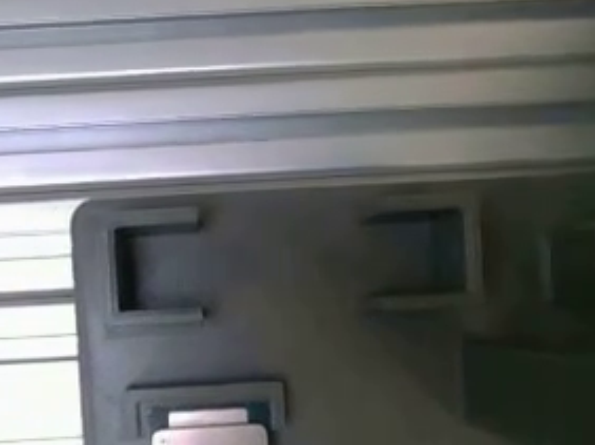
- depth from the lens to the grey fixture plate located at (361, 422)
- 31.0 centimeters
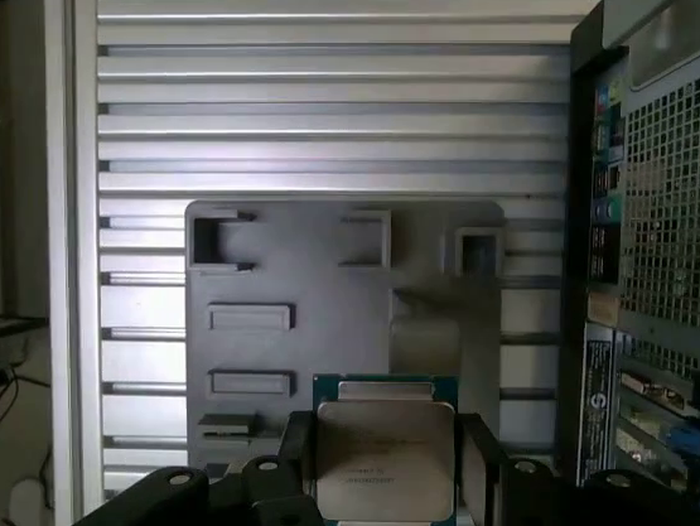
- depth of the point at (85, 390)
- 35.2 centimeters
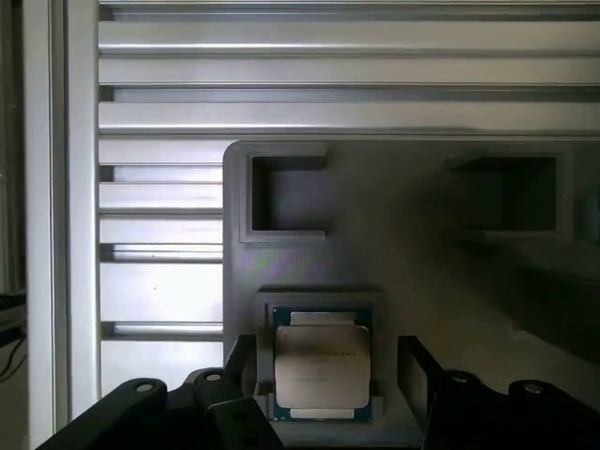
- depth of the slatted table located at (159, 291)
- 18.4 centimeters
